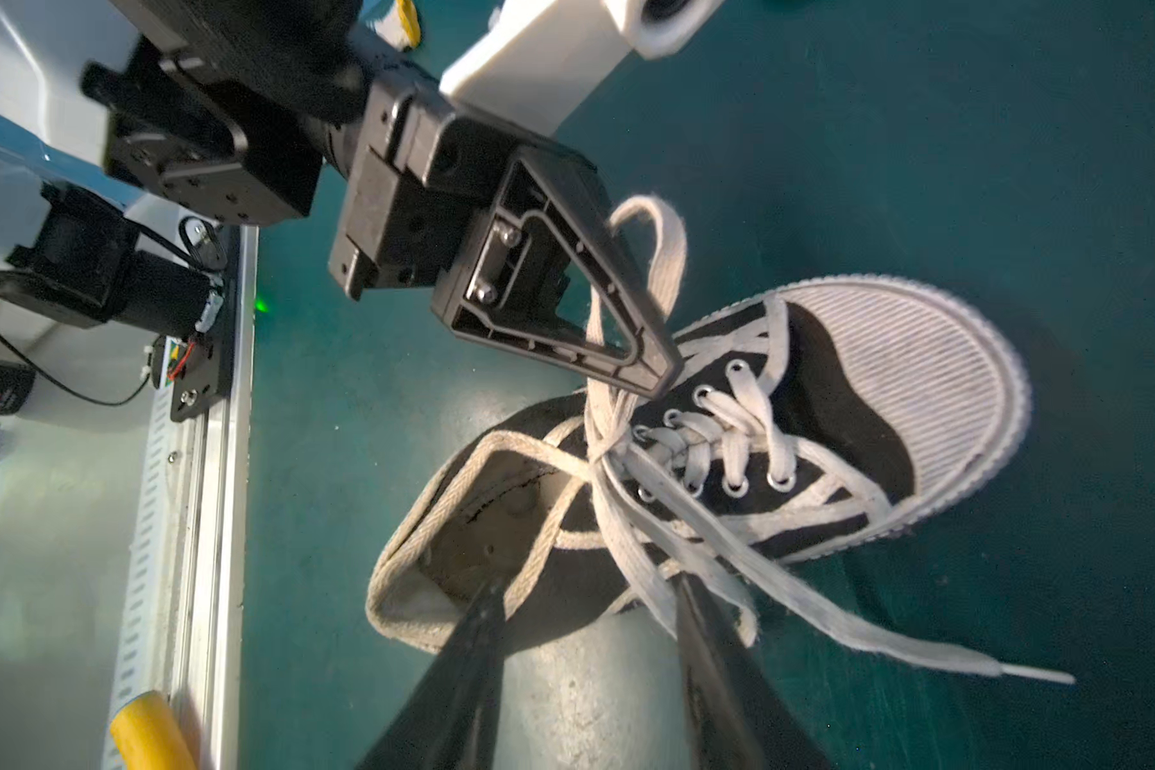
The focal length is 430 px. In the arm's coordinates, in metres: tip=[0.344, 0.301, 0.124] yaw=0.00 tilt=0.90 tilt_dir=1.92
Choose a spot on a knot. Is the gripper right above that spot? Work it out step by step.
Knot: pixel (606, 453)
Spot straight below the gripper: (624, 582)
Offset right in the picture ≈ -0.005 m
Offset up in the picture ≈ 0.035 m
Picture right, in the arm's axes = (cos(yaw), sin(yaw)) = (cos(0.00), sin(0.00)) = (1.000, 0.000)
Picture up, in the arm's axes = (-sin(yaw), cos(yaw)) = (0.000, 1.000)
Move = offset right × picture right + offset up × picture up = -0.005 × (1.000, 0.000) + 0.035 × (0.000, 1.000) = (-0.005, 0.035) m
Goal = tip + move = (0.344, 0.301) + (-0.005, 0.035) = (0.339, 0.336) m
Length of the move = √((-0.005)² + 0.035²) = 0.035 m
Lined up (within 0.02 m)? 0.035 ≥ 0.02, so no
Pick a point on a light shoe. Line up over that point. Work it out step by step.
Light shoe: pixel (849, 427)
Spot straight below the gripper: (624, 582)
Offset right in the picture ≈ 0.070 m
Offset up in the picture ≈ 0.043 m
Picture right, in the arm's axes = (cos(yaw), sin(yaw)) = (cos(0.00), sin(0.00)) = (1.000, 0.000)
Picture up, in the arm's axes = (-sin(yaw), cos(yaw)) = (0.000, 1.000)
Move = offset right × picture right + offset up × picture up = 0.070 × (1.000, 0.000) + 0.043 × (0.000, 1.000) = (0.070, 0.043) m
Goal = tip + move = (0.344, 0.301) + (0.070, 0.043) = (0.414, 0.344) m
Length of the move = √(0.070² + 0.043²) = 0.082 m
Already lined up (within 0.02 m)? 0.082 ≥ 0.02, so no
